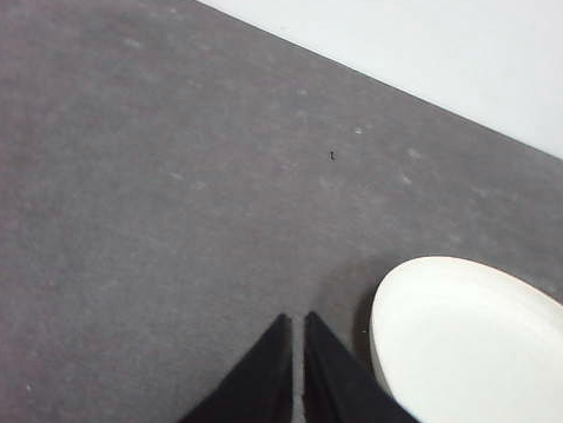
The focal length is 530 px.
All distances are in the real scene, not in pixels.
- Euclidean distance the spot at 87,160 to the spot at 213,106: 0.153 metres
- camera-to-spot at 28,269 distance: 0.259 metres
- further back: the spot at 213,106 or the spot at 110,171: the spot at 213,106
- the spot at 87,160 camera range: 0.340 metres
